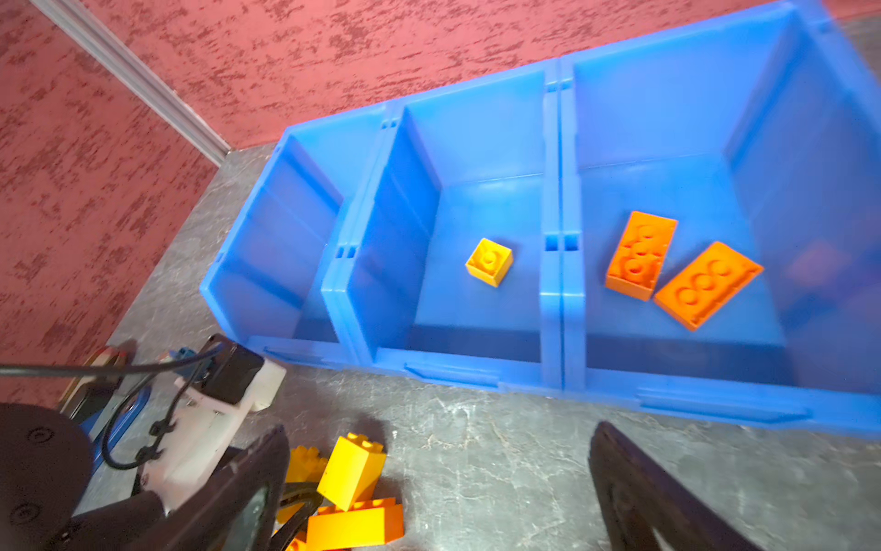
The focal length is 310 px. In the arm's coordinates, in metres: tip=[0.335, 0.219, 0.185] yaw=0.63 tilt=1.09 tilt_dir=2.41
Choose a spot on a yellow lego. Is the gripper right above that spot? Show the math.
Yellow lego: pixel (491, 261)
Going straight down, the gripper lands at: (521, 467)
Error right in the picture ≈ 0.000 m
Error up in the picture ≈ 0.157 m
Picture right, in the arm's axes = (cos(yaw), sin(yaw)) = (cos(0.63), sin(0.63)) = (0.808, 0.589)
Picture up, in the arm's axes = (-sin(yaw), cos(yaw)) = (-0.589, 0.808)
Move = error right · picture right + error up · picture up = 0.000 · (0.808, 0.589) + 0.157 · (-0.589, 0.808) = (-0.092, 0.127) m
New position = tip + move = (0.335, 0.219) + (-0.092, 0.127) = (0.243, 0.346) m
Distance to move = √((-0.092)² + 0.127²) = 0.157 m
Lined up (within 0.02 m)? 0.157 ≥ 0.02, so no
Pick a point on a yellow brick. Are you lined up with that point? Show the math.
Yellow brick: pixel (371, 525)
Going straight down, the gripper lands at: (521, 467)
Error right in the picture ≈ -0.104 m
Error up in the picture ≈ -0.031 m
Picture right, in the arm's axes = (cos(yaw), sin(yaw)) = (cos(0.63), sin(0.63)) = (0.808, 0.589)
Picture up, in the arm's axes = (-sin(yaw), cos(yaw)) = (-0.589, 0.808)
Move = error right · picture right + error up · picture up = -0.104 · (0.808, 0.589) + (-0.031) · (-0.589, 0.808) = (-0.066, -0.086) m
New position = tip + move = (0.335, 0.219) + (-0.066, -0.086) = (0.269, 0.133) m
Distance to move = √((-0.066)² + (-0.086)²) = 0.108 m
Lined up (within 0.02 m)? 0.108 ≥ 0.02, so no
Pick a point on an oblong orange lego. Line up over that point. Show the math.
Oblong orange lego: pixel (640, 253)
Going straight down, the gripper lands at: (521, 467)
Error right in the picture ≈ 0.119 m
Error up in the picture ≈ 0.132 m
Picture right, in the arm's axes = (cos(yaw), sin(yaw)) = (cos(0.63), sin(0.63)) = (0.808, 0.589)
Picture up, in the arm's axes = (-sin(yaw), cos(yaw)) = (-0.589, 0.808)
Move = error right · picture right + error up · picture up = 0.119 · (0.808, 0.589) + 0.132 · (-0.589, 0.808) = (0.018, 0.177) m
New position = tip + move = (0.335, 0.219) + (0.018, 0.177) = (0.353, 0.396) m
Distance to move = √(0.018² + 0.177²) = 0.178 m
Lined up before the move (within 0.02 m)? 0.178 ≥ 0.02, so no
